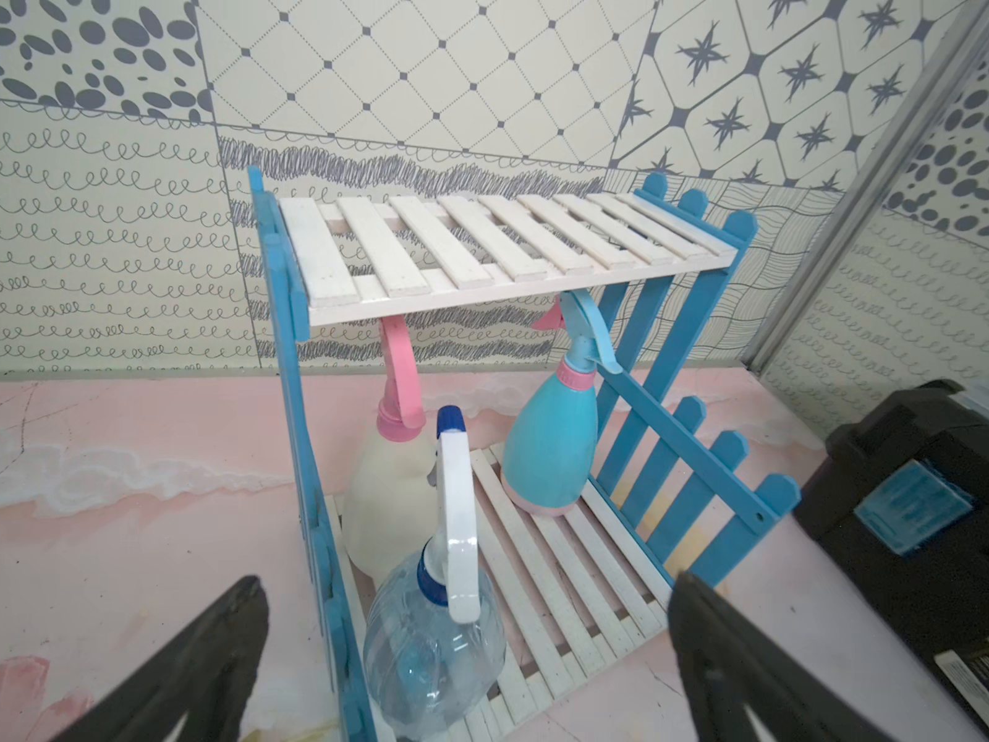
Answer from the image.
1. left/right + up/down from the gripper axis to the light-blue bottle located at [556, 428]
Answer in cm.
7.5 centimeters to the right / 11.9 centimeters down
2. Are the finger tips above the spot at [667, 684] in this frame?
yes
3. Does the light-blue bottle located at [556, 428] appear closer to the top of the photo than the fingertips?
yes
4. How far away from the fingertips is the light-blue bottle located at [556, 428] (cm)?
approximately 26.8 centimeters
